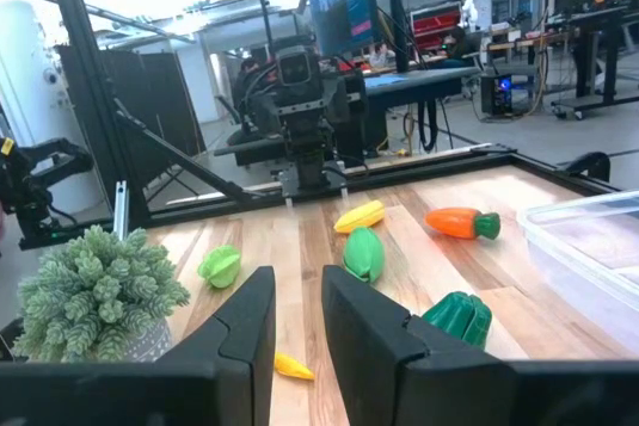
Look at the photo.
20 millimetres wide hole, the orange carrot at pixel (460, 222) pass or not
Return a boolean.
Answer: false
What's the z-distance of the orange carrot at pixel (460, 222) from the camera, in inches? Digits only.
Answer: 19.0
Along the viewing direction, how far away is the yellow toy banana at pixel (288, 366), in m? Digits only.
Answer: 0.335
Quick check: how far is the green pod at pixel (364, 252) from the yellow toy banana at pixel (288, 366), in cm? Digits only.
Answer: 17.0
